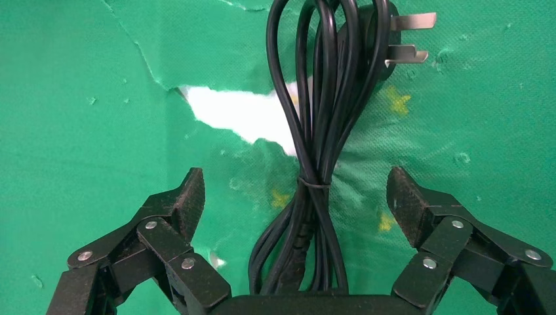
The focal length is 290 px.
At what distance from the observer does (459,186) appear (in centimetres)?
14.4

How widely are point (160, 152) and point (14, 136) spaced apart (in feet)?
0.505

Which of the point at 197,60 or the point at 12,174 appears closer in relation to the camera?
the point at 197,60

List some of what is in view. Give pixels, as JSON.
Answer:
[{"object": "power cord", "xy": [319, 131]}]

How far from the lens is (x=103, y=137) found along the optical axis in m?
0.223

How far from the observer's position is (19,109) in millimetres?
243

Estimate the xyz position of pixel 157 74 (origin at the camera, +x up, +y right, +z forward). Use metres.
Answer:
(0.061, -0.085, 0.199)

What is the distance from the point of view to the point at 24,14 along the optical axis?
0.226 metres

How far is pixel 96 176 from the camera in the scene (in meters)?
0.232

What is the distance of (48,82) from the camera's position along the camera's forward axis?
9.05 inches

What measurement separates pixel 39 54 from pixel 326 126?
0.247m

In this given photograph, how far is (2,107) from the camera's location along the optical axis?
0.815 feet

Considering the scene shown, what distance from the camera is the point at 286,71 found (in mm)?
154

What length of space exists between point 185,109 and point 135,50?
0.058 m

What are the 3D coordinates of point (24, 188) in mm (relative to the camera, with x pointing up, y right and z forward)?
(-25, -232, 258)

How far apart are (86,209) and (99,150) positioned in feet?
0.183
